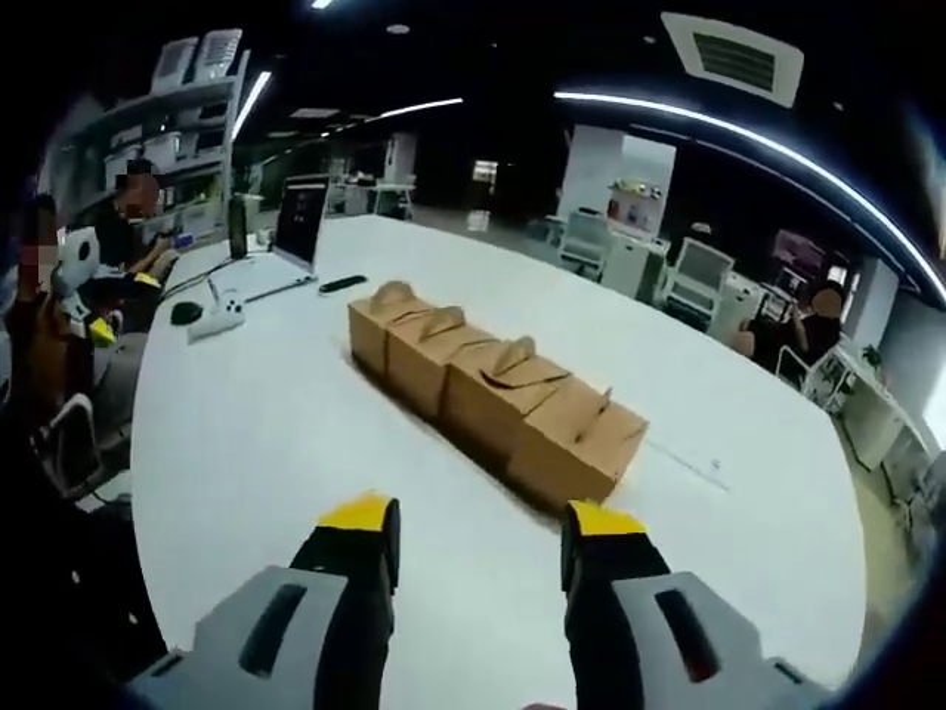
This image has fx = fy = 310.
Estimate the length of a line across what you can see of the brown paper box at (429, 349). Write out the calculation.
Real span ≈ 12.9 cm
Edge pixels: (396, 393), (460, 309)
Span in pixels = √((460 − 396)² + (393 − 309)²) = 106 px
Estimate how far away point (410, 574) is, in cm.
19.9
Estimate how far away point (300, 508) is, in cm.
22.7
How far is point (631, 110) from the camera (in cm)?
301.4
